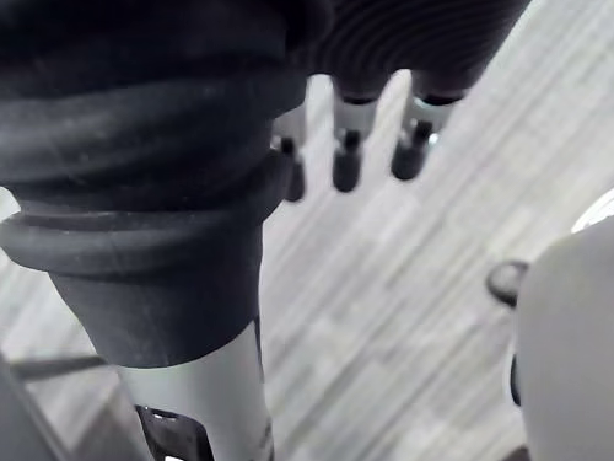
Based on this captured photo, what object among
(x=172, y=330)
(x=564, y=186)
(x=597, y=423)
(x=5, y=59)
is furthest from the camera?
(x=564, y=186)

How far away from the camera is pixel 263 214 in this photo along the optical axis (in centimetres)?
6.9

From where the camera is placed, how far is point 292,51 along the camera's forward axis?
6.7 cm

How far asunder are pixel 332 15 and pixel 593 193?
1.806ft

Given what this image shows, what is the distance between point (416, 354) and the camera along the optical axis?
0.518 metres

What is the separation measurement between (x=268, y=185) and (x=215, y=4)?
29mm

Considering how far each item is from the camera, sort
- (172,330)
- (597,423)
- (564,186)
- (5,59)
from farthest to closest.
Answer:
1. (564,186)
2. (597,423)
3. (172,330)
4. (5,59)

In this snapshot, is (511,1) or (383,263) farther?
(383,263)

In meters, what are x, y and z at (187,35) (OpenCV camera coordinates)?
(-0.015, -0.024, 0.047)

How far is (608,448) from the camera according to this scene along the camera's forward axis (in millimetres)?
120

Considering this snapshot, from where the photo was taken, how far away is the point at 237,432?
0.088m

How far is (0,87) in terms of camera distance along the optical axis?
4.7cm

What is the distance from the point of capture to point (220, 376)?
0.257 ft

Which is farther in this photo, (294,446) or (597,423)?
(294,446)

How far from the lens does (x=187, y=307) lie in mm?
67

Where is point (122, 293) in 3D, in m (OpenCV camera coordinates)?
(-0.031, 0.011, 0.062)

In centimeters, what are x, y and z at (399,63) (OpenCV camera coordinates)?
(2.4, -4.3, 9.5)

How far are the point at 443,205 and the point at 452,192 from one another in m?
0.022

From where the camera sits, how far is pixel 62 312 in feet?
2.373

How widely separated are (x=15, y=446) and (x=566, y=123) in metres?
0.846

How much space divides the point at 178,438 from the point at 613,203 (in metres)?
0.573

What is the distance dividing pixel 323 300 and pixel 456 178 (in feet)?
0.874
